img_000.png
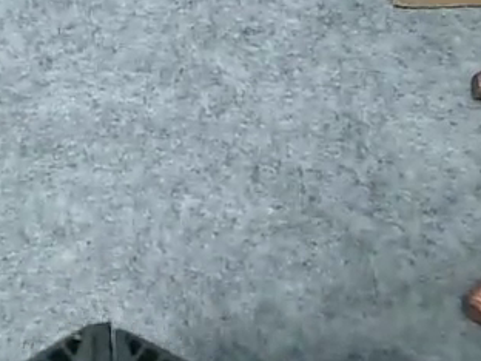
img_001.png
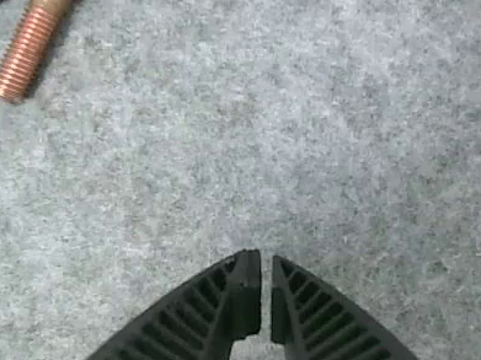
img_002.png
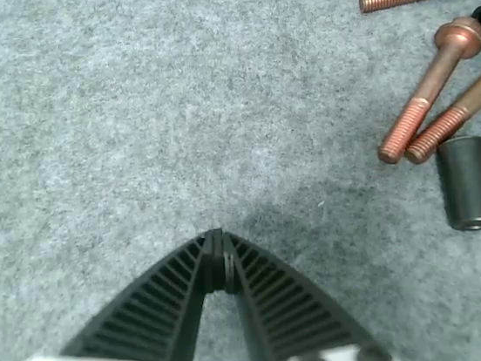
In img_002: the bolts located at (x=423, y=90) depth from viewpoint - 169 mm
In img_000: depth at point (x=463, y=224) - 212 mm
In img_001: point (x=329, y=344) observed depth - 100 mm
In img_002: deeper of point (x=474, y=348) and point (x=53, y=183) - point (x=53, y=183)
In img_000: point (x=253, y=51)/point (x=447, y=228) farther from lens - point (x=253, y=51)
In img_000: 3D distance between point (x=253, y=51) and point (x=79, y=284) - 105 mm
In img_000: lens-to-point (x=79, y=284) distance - 194 mm
